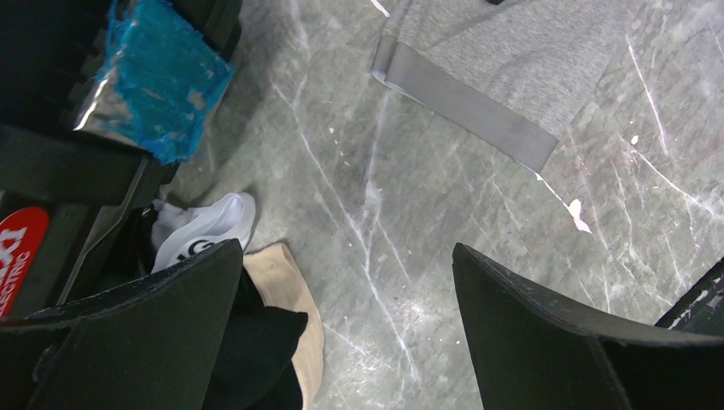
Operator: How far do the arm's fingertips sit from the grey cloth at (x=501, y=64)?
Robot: Around 24.5cm.
